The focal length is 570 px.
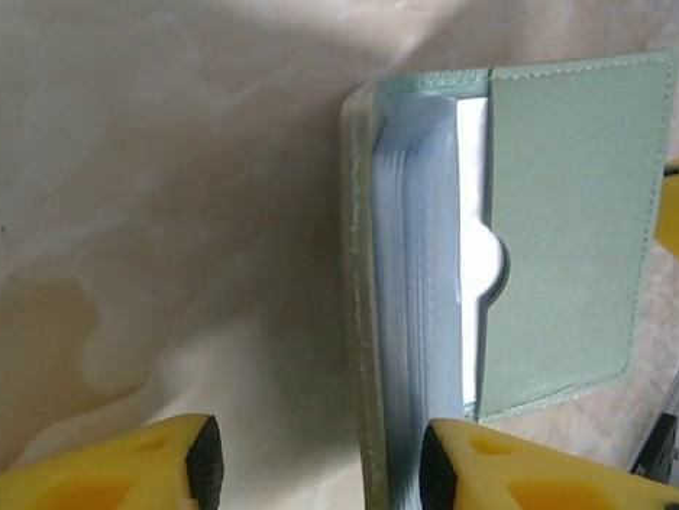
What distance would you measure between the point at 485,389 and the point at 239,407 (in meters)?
0.071

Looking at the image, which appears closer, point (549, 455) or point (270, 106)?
point (549, 455)

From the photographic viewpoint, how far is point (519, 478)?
7.1 cm

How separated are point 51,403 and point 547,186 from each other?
0.397 ft

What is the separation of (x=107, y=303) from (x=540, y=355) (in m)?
0.119

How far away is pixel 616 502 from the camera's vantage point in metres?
0.066

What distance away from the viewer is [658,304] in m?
0.393

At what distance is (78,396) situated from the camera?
0.089m

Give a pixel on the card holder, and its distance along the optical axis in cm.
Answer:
(571,232), 15.4 cm

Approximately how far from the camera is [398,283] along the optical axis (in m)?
0.099

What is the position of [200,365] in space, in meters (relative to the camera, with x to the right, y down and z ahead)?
(-0.026, 0.021, 0.106)

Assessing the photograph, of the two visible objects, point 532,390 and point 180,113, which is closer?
point 180,113

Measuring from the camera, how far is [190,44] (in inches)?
3.62

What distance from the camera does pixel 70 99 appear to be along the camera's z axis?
0.079 meters

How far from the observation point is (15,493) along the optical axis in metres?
0.064

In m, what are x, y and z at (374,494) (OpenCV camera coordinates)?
(0.006, 0.042, 0.102)

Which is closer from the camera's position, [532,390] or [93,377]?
[93,377]
